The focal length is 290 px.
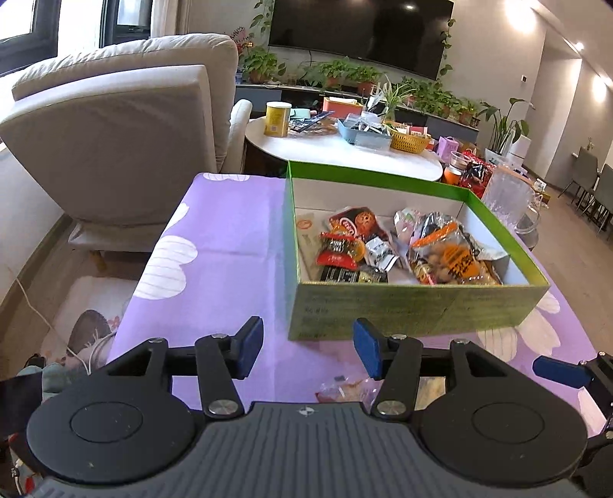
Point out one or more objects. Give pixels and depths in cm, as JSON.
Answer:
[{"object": "big beige armchair", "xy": [127, 142], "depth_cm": 47.0}, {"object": "round white table", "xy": [345, 153], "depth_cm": 87.5}, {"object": "green box", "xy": [414, 310], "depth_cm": 21.4}]

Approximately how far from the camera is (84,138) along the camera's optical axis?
42.8cm

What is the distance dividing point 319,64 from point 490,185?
2.231 meters

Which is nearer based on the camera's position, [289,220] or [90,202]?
[289,220]

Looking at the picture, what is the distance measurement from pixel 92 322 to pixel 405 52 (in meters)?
2.875

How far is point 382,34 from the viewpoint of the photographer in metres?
1.870

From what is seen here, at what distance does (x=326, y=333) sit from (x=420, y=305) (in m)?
0.078

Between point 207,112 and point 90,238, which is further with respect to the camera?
point 90,238

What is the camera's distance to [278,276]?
11.02 inches

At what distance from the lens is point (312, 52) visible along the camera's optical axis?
2001 mm

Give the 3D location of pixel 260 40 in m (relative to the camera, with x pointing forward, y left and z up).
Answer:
(1.867, 0.380, 1.808)

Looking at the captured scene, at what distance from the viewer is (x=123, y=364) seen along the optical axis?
7.5 centimetres

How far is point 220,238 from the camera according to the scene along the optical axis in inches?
12.18

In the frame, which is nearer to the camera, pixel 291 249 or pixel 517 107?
pixel 291 249

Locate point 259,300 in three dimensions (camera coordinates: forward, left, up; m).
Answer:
(0.252, 0.041, -0.039)

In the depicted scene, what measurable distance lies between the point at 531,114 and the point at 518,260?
13.044 feet

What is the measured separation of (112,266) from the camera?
890mm

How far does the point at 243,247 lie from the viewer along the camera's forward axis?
305 mm
